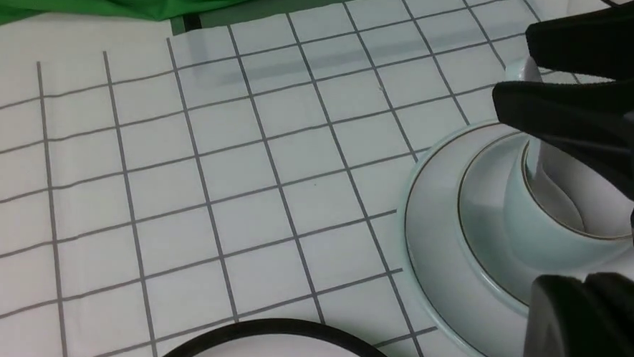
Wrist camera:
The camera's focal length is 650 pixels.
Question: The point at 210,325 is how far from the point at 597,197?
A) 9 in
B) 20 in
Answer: A

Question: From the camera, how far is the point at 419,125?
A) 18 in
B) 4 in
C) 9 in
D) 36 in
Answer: A

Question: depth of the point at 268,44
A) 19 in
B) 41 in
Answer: A

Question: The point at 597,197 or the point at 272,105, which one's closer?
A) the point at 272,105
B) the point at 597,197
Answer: B

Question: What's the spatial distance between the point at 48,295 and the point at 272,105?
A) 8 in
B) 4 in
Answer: A

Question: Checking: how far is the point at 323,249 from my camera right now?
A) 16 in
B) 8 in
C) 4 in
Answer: A

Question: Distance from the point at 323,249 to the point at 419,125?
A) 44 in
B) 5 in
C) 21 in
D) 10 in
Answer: B

